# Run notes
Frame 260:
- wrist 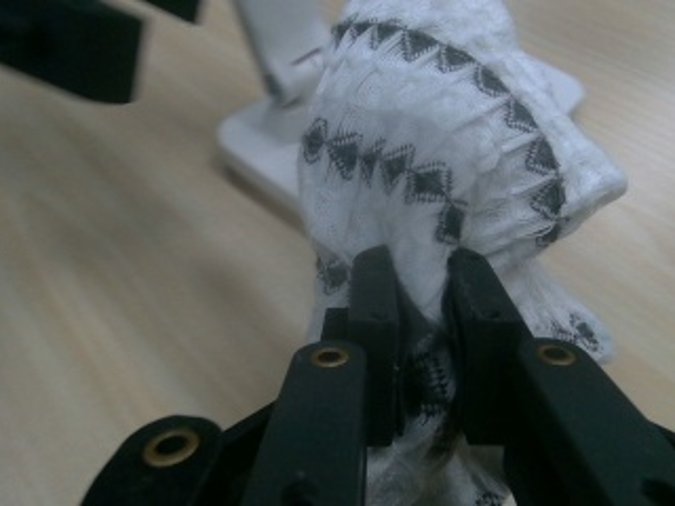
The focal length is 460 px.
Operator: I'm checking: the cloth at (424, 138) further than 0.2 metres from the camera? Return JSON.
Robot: {"result": false}
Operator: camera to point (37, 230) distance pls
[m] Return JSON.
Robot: {"result_m": 0.207}
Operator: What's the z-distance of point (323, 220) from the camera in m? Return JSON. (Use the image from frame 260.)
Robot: {"result_m": 0.106}
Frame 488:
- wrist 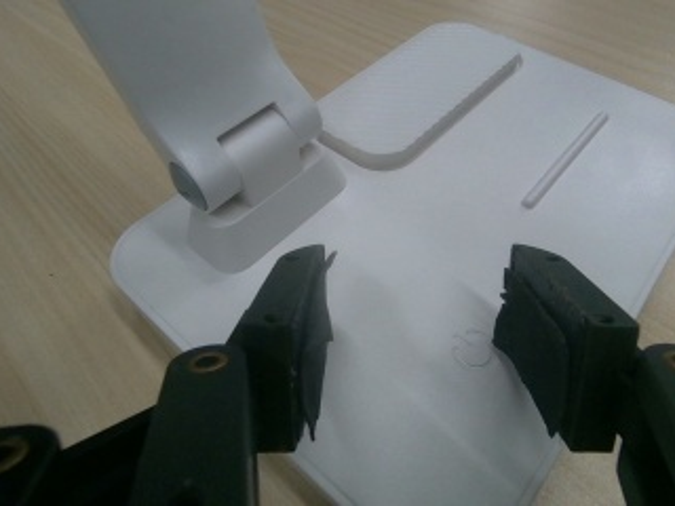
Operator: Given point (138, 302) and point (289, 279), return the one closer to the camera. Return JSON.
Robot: {"result": "point (289, 279)"}
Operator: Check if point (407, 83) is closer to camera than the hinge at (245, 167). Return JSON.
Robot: {"result": false}
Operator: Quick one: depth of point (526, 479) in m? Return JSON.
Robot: {"result_m": 0.088}
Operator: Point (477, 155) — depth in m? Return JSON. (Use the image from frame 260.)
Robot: {"result_m": 0.088}
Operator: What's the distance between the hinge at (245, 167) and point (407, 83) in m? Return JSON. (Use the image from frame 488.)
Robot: {"result_m": 0.079}
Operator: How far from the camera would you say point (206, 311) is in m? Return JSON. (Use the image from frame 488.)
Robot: {"result_m": 0.119}
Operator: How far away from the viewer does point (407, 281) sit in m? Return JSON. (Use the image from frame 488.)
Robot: {"result_m": 0.119}
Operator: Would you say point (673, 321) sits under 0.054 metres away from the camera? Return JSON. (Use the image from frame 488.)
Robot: {"result": false}
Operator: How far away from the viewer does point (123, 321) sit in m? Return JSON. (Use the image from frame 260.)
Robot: {"result_m": 0.180}
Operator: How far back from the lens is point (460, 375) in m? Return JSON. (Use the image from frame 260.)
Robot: {"result_m": 0.075}
